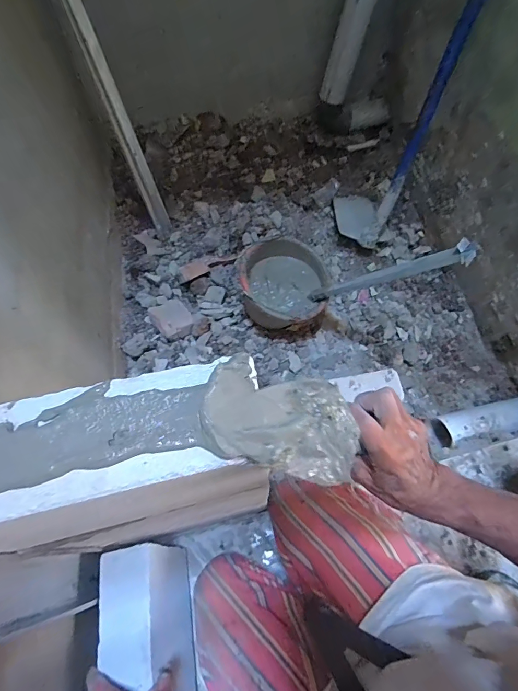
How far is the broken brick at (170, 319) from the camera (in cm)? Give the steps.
Edges: (155, 327), (190, 312)
Real size ~ 10.7 cm
Size in pixels = sqrt((190 - 155)**2 + (327 - 312)**2) = 38 px
Focal length ~ 380 px
Distance = focal length * real size / size in pixels = 380 * 10.7 / 38 = 107.0 cm
